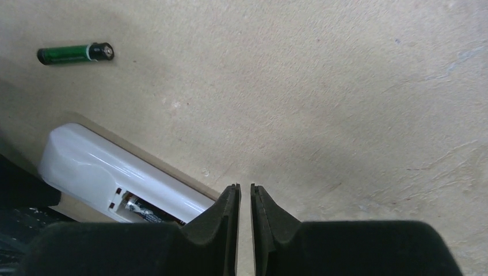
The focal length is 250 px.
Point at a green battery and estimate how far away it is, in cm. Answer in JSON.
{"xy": [95, 52], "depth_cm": 14.1}
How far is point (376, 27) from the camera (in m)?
0.133
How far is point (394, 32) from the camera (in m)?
0.133
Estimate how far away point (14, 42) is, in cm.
15.3
